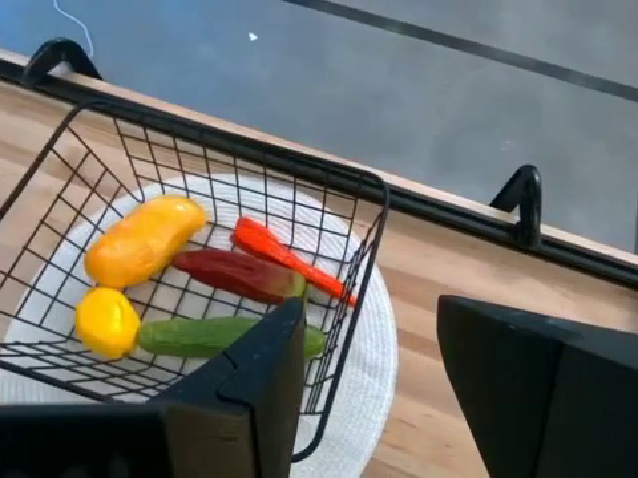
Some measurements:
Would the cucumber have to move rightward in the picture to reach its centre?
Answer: Yes
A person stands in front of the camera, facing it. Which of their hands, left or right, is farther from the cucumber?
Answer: Left
